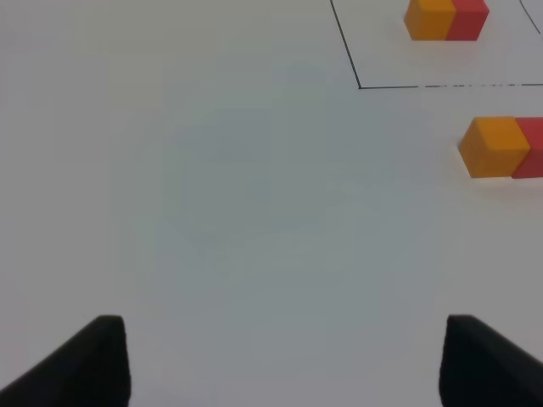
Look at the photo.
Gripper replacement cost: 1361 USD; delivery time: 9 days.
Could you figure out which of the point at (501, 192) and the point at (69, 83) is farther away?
The point at (69, 83).
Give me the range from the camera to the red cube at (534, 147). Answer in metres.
0.368m.
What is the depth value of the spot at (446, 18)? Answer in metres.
0.488m.
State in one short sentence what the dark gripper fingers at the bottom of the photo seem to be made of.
They seem to be made of black plastic or rubber.
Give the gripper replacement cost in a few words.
1361 USD
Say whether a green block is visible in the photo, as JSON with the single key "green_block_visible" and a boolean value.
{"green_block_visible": false}
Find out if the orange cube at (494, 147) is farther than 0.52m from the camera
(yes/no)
No.
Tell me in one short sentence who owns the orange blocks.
I can't tell from the photo who owns them.
